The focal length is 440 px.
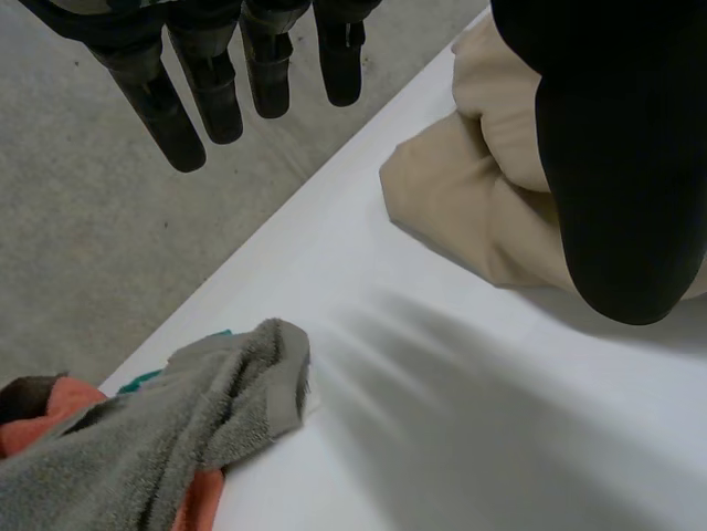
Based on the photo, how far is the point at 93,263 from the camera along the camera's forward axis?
1.964 feet

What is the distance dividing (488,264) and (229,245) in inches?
19.74

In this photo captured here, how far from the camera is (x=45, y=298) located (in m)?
0.580

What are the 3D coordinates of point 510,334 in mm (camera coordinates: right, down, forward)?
(82, 34, 227)

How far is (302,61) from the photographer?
67.7 cm

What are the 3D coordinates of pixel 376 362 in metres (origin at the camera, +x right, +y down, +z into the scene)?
(0.014, 0.059, 0.274)

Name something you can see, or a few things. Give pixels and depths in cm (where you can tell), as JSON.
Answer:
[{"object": "trousers", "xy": [476, 199]}, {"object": "grey towel", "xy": [166, 431], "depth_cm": 26.4}]

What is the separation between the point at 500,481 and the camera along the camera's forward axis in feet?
0.574

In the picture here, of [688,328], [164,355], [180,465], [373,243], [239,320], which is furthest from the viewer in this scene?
[164,355]

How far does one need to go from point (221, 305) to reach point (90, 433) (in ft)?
0.859

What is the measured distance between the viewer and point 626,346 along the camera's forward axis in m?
0.184

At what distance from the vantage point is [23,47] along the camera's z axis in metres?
0.523

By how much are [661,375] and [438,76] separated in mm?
608

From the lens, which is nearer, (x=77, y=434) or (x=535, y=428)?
(x=535, y=428)

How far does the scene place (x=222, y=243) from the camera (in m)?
0.675

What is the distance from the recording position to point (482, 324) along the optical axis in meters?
0.243

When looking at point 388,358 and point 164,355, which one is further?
point 164,355

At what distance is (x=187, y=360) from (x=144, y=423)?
0.413 feet
